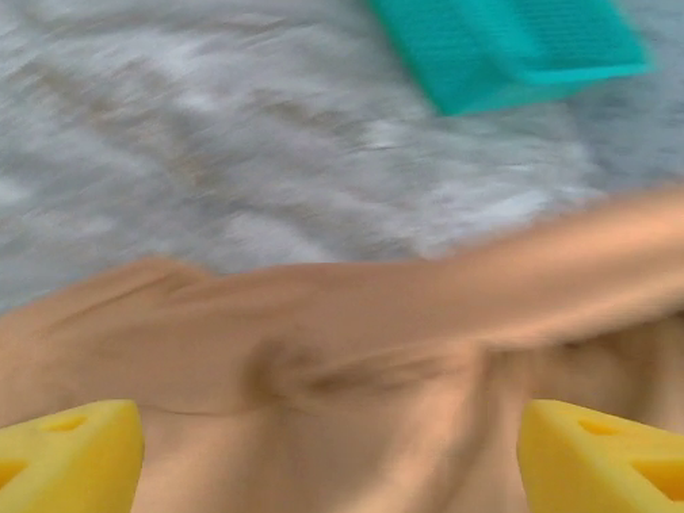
point <73, 332> depth value (centimetres)	26.9
farther target (point <504, 149>, point <264, 263>)	point <504, 149>
point <77, 362>/point <600, 167> closer to camera	point <77, 362>
estimated 3D distance, point <394, 84> to point <165, 248> (centimetres)	30.7
